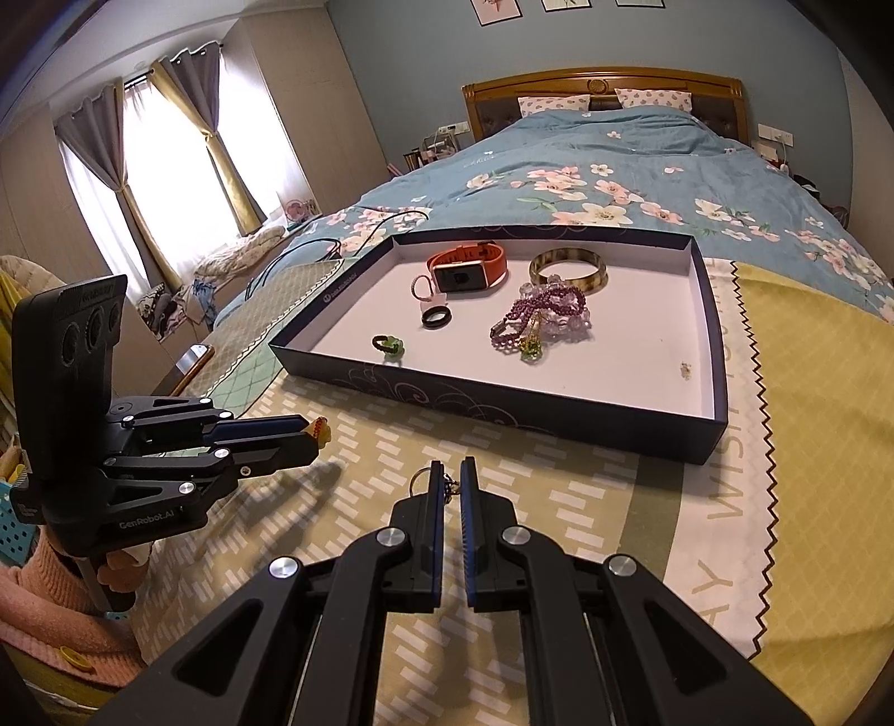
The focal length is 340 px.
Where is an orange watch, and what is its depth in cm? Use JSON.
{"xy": [467, 268], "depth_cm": 25.5}
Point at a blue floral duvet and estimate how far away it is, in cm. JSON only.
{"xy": [650, 167], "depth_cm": 71.5}
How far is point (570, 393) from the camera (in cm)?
17.4
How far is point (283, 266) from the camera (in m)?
0.849
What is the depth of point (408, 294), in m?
0.297
